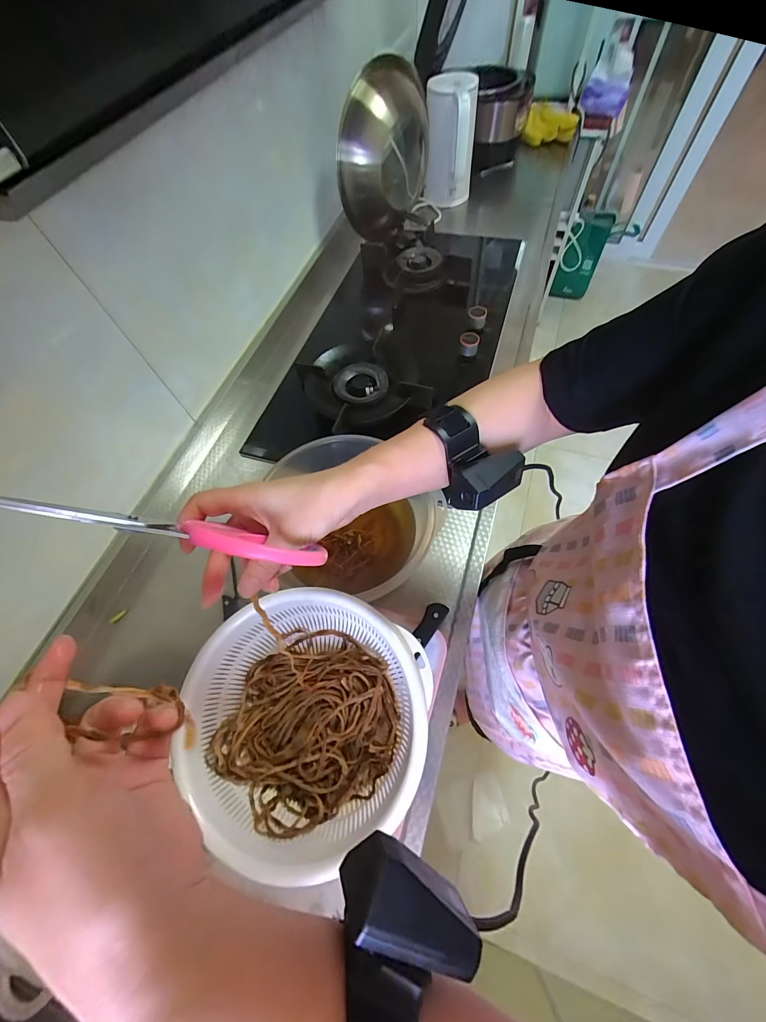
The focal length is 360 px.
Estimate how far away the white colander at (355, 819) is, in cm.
42.0
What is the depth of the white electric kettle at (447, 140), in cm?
89.4
